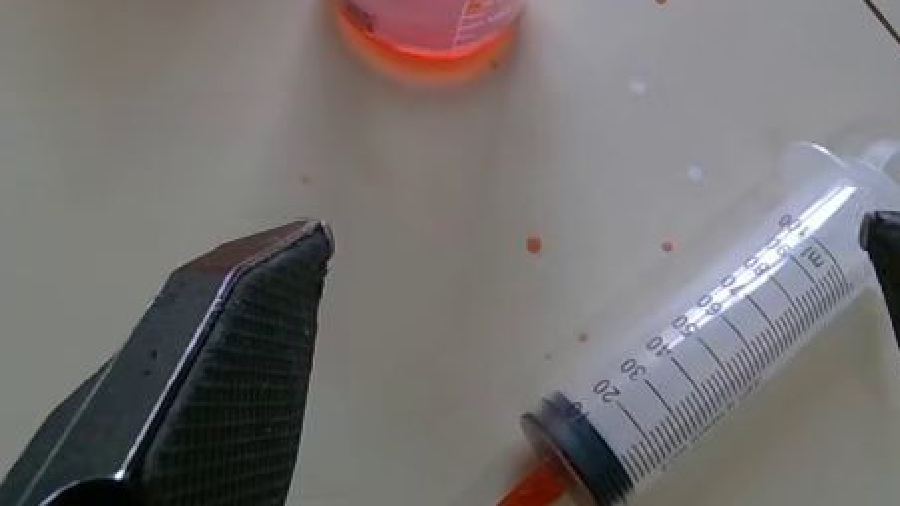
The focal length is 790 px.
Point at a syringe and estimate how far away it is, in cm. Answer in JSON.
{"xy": [606, 437], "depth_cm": 21.0}
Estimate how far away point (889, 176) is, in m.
0.28
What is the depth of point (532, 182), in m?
0.25
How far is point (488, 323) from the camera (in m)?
0.24
